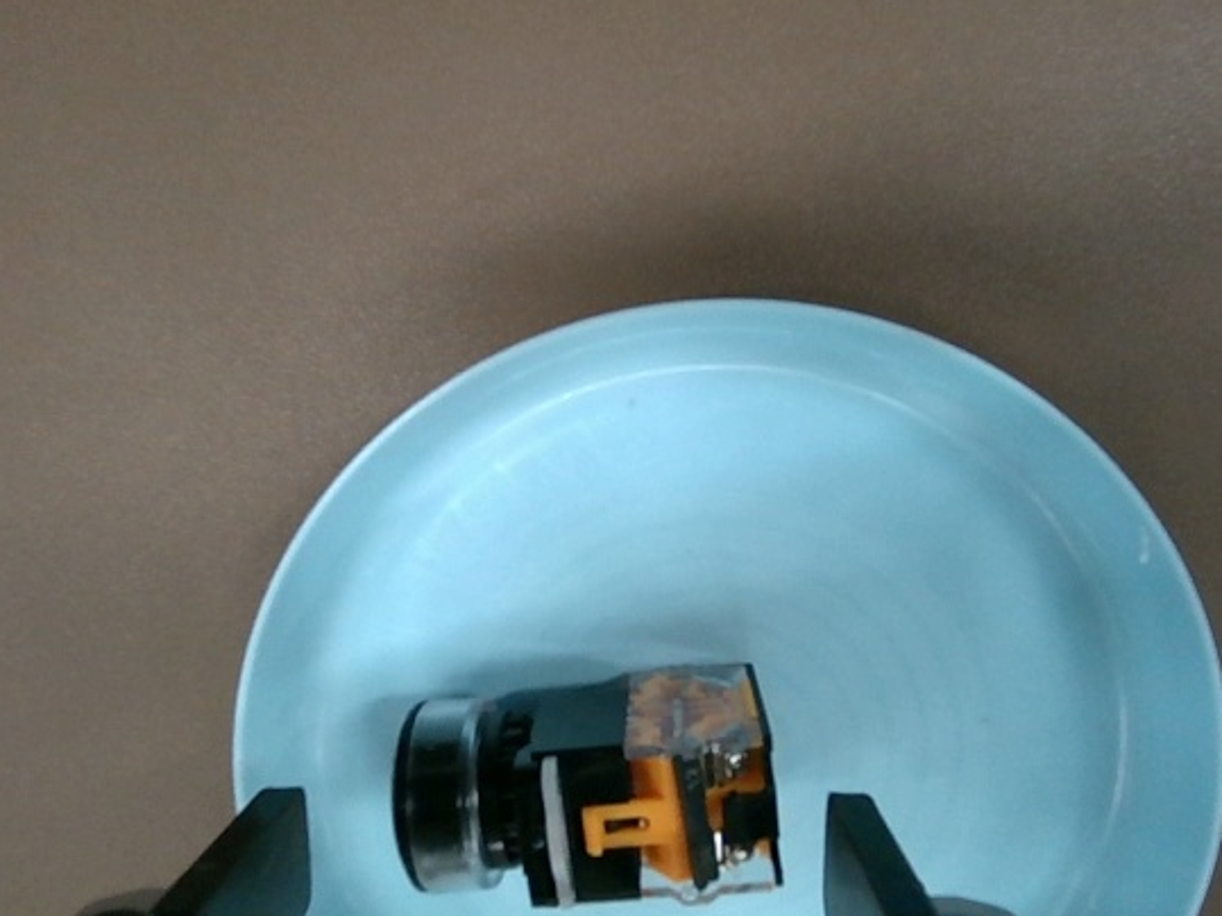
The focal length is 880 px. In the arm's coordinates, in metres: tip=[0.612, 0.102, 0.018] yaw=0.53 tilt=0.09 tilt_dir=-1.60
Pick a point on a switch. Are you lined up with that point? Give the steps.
Switch: pixel (615, 783)
Going straight down, the gripper lands at: (566, 840)
Offset right in the image ≈ 0.011 m
Offset up in the image ≈ 0.018 m
Image right, in the arm's axes = (cos(yaw), sin(yaw)) = (cos(0.53), sin(0.53)) = (0.863, 0.506)
Image up, in the arm's axes = (-sin(yaw), cos(yaw)) = (-0.506, 0.863)
Move = offset right × image right + offset up × image up = 0.011 × (0.863, 0.506) + 0.018 × (-0.506, 0.863) = (0.000, 0.021) m
Goal = tip + move = (0.612, 0.102) + (0.000, 0.021) = (0.612, 0.123) m
Length of the move = √(0.000² + 0.021²) = 0.021 m
Lined up (within 0.02 m)? 0.021 ≥ 0.02, so no
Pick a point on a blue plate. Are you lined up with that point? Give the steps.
Blue plate: pixel (799, 477)
Going straight down, the gripper lands at: (566, 840)
Offset right in the image ≈ 0.045 m
Offset up in the image ≈ 0.066 m
Image right, in the arm's axes = (cos(yaw), sin(yaw)) = (cos(0.53), sin(0.53)) = (0.863, 0.506)
Image up, in the arm's axes = (-sin(yaw), cos(yaw)) = (-0.506, 0.863)
Move = offset right × image right + offset up × image up = 0.045 × (0.863, 0.506) + 0.066 × (-0.506, 0.863) = (0.005, 0.080) m
Goal = tip + move = (0.612, 0.102) + (0.005, 0.080) = (0.617, 0.182) m
Length of the move = √(0.005² + 0.080²) = 0.080 m
Lined up (within 0.02 m)? 0.080 ≥ 0.02, so no
